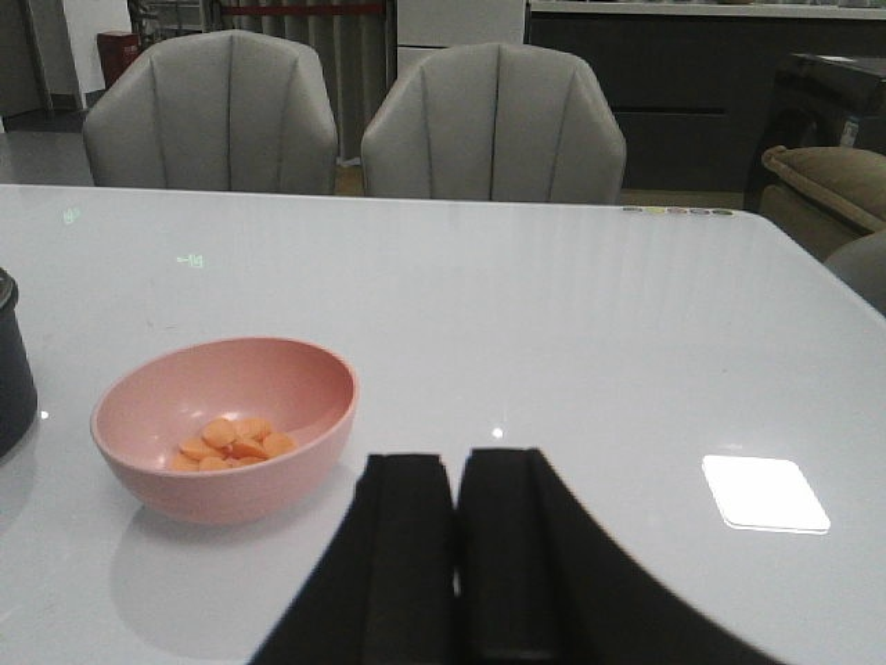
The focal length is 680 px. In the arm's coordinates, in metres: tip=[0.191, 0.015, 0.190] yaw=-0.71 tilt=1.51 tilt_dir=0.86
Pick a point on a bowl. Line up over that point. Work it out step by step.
Bowl: pixel (287, 381)
Where the gripper would land: (456, 503)
Gap right in the image: about -0.102 m
Gap up in the image: about 0.275 m
Image right, in the arm's axes = (cos(yaw), sin(yaw)) = (cos(-0.71), sin(-0.71)) = (0.758, -0.652)
Image up, in the arm's axes = (-sin(yaw), cos(yaw)) = (0.652, 0.758)
Move = gap right * image right + gap up * image up = -0.102 * (0.758, -0.652) + 0.275 * (0.652, 0.758) = (0.102, 0.275) m
Target = tip + move = (0.191, 0.015) + (0.102, 0.275) = (0.293, 0.290) m
Distance to move = sqrt(0.102^2 + 0.275^2) = 0.293 m
Lined up already (within 0.02 m)? 0.293 >= 0.02, so no
